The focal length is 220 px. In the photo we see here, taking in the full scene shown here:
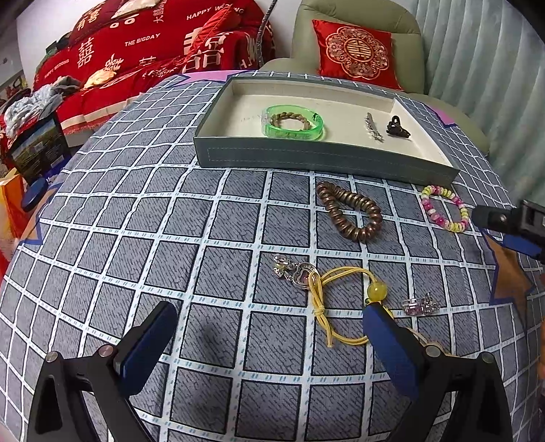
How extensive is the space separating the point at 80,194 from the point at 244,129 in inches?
8.36

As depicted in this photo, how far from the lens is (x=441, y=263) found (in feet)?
0.504

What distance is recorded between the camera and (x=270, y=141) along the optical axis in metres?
0.187

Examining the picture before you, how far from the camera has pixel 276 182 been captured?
19.9 centimetres

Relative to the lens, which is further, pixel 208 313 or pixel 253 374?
pixel 208 313

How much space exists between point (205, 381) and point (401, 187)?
24.5 centimetres

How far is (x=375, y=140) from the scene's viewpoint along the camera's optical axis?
0.854 feet

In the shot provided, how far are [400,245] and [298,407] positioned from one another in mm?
142

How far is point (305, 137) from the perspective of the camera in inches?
9.16

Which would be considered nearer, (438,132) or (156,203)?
(156,203)

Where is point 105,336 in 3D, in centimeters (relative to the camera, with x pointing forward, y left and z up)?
(10.8, 11.6, -7.7)

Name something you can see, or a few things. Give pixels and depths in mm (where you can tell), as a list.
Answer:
- silver hair clip [372,127]: 270 mm
- brown beaded bracelet [351,212]
- yellow cord [325,299]
- grey tray [303,157]: 199 mm
- grey grid-patterned tablecloth [120,223]: 166 mm
- silver charm [296,272]: 142 mm

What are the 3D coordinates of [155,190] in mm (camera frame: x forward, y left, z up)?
(189, 109, 30)

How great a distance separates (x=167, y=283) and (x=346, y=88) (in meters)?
0.381

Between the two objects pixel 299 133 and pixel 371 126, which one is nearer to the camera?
pixel 299 133

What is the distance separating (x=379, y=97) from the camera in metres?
0.322

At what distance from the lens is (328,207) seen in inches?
6.56

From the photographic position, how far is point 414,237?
17.0cm
